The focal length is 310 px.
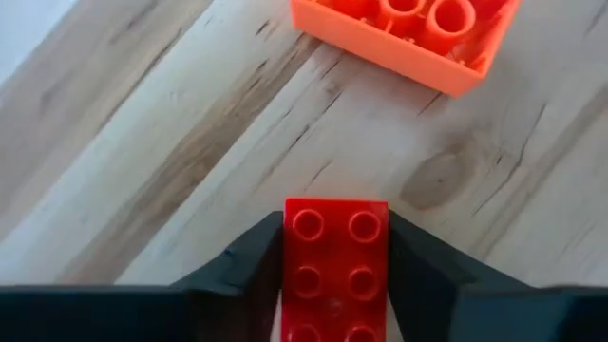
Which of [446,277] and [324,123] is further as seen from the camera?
[324,123]

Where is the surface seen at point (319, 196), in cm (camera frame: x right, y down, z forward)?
(0.5, 0.8, 10.9)

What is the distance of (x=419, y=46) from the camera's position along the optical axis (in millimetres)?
97

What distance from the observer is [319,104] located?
111 mm

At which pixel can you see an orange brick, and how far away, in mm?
(404, 38), 98 mm

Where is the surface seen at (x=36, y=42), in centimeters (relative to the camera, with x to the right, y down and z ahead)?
(-10.6, -5.2, 12.0)

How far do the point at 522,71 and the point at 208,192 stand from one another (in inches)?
4.69

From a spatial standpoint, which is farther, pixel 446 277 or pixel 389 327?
pixel 389 327

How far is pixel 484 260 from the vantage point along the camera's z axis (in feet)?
0.341

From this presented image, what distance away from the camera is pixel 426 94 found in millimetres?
108

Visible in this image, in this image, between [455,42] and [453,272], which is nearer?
[453,272]

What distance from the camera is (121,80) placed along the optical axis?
0.383 feet

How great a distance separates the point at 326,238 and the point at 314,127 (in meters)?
0.041

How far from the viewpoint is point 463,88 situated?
0.314 ft

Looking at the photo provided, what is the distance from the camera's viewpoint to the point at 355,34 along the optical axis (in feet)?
0.316

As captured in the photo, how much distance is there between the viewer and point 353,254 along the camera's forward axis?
0.291 ft

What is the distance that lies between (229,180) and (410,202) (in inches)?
2.56

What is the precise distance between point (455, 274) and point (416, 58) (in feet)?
0.207
